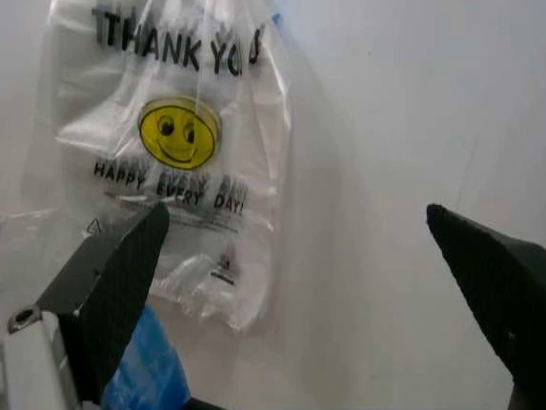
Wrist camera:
**Can you measure the surface at (506, 134) to the garbage bag at (167, 157)?
a. 135.8 cm b. 24.6 cm c. 76.9 cm d. 43.5 cm**
d.

**Camera distance of the surface at (46, 96)?
a. 39.3 cm b. 26.0 cm c. 17.2 cm**
a.

**How much distance separates the camera from the surface at (506, 134)?
a. 39.4 cm b. 18.9 cm**
a.

**Depth of the garbage bag at (167, 157) from the viewer?
a. 40.8 cm b. 71.4 cm c. 218.0 cm d. 124.7 cm**
a.

**I need to know if the surface at (90, 112) is closer than 20 cm to the camera.
a. No b. Yes**
a.

